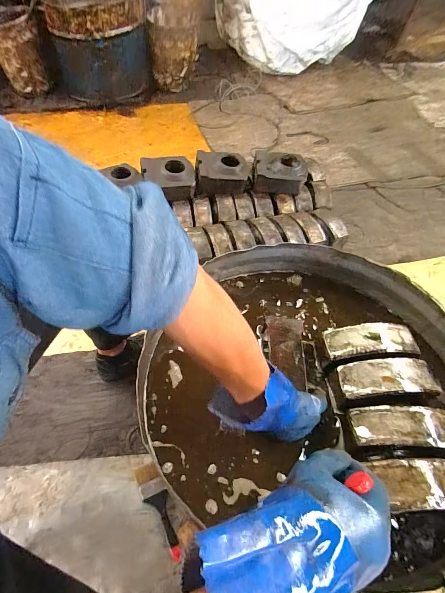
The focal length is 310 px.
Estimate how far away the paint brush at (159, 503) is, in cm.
71.8
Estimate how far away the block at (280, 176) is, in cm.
115.2
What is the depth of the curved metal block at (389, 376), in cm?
51.4
